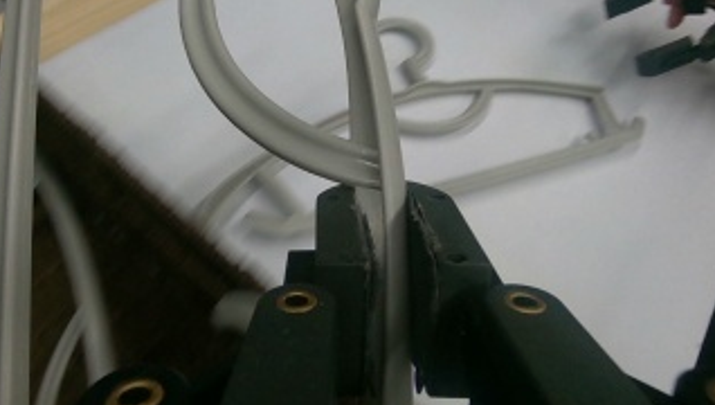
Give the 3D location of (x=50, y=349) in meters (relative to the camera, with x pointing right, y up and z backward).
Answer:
(-0.176, -0.085, -0.273)

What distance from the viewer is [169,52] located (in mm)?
405

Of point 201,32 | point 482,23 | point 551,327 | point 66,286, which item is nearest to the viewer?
point 551,327

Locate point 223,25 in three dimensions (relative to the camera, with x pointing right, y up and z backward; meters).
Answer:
(-0.121, 0.159, -0.432)

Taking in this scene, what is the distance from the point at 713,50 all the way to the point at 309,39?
32.9cm

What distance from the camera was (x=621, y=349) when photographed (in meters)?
0.333

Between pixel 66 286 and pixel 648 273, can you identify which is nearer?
pixel 66 286

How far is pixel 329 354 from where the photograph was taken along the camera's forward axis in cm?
6.0

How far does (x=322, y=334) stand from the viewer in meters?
0.064

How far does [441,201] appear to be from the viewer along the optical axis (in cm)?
9.8

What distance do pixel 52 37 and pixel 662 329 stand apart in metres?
0.544

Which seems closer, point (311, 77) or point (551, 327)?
point (551, 327)

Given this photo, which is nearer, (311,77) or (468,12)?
(311,77)

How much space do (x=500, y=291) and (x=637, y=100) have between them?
0.473m

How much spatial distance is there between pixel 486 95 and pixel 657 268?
0.625 ft

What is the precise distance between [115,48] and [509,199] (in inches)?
13.62

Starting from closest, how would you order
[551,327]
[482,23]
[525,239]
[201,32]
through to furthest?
[551,327] → [201,32] → [525,239] → [482,23]

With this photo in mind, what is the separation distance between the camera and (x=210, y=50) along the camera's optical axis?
101 millimetres

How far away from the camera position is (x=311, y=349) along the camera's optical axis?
6.1 cm

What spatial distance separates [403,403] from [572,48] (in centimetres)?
48.9

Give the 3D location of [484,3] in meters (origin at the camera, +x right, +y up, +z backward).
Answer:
(0.131, 0.206, -0.506)

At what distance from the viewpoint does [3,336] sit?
8.5 centimetres

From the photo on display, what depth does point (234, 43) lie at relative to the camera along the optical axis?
16.60 inches
